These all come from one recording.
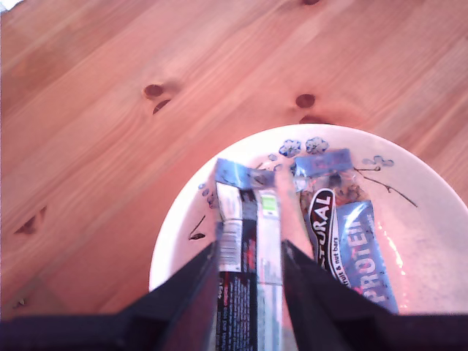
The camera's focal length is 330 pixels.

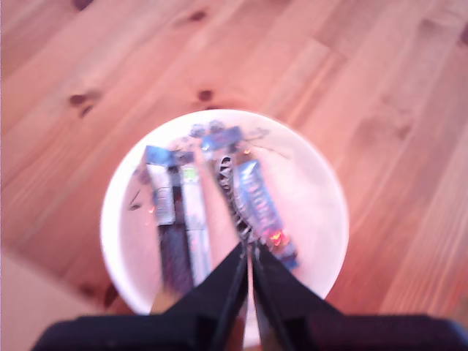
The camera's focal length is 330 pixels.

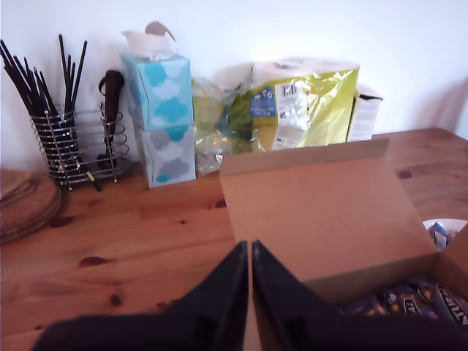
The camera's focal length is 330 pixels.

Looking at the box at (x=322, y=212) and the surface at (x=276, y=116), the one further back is the surface at (x=276, y=116).
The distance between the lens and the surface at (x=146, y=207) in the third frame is 0.602 m.
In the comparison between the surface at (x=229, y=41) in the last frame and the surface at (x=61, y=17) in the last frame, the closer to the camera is the surface at (x=61, y=17) in the last frame.
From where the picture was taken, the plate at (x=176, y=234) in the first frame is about 0.213 m away.
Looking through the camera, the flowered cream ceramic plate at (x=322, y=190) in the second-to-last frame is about 0.302 m away.
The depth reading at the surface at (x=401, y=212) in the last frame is 0.401 m.
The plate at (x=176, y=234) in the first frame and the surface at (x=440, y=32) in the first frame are 0.271 m apart.
